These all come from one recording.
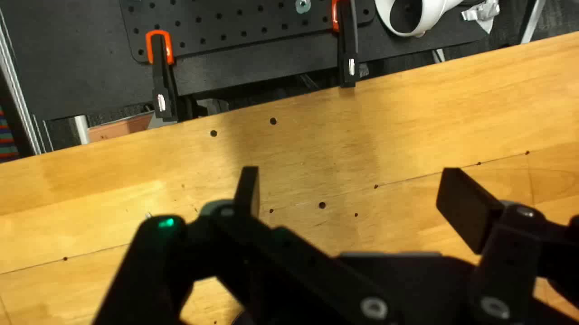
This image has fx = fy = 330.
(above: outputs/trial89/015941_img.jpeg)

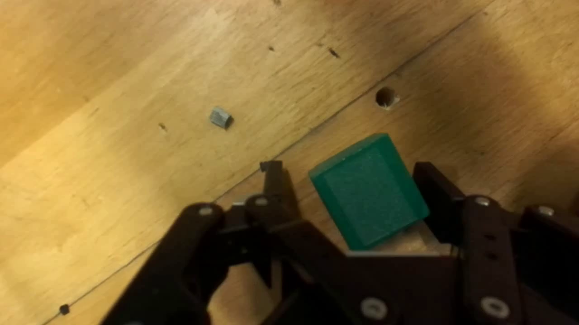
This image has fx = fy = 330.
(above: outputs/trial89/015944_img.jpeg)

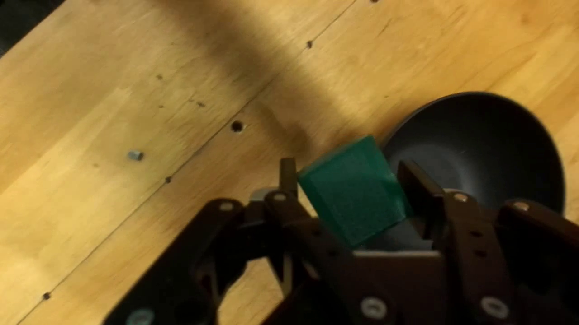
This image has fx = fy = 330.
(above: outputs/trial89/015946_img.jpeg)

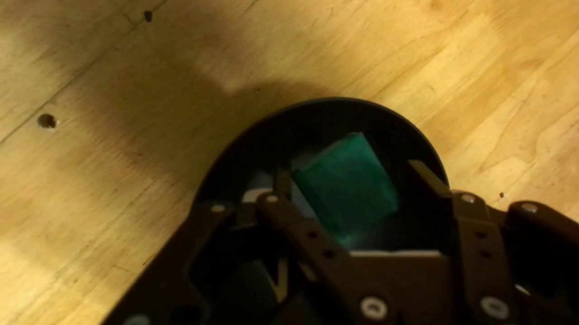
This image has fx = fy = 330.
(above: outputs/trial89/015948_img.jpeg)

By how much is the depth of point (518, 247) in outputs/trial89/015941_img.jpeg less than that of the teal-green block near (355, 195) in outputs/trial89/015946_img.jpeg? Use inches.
2.3 inches

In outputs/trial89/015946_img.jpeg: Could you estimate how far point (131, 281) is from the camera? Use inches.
About 10.6 inches

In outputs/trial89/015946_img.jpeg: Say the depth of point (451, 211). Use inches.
About 4.5 inches

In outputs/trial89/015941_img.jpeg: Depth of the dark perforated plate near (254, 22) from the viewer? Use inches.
About 17.1 inches

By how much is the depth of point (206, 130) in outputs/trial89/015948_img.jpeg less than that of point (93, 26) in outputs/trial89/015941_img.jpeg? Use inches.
8.0 inches

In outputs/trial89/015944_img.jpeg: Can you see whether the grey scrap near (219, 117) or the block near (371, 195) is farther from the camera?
The grey scrap

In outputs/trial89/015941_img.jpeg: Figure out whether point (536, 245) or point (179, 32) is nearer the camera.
Point (536, 245)

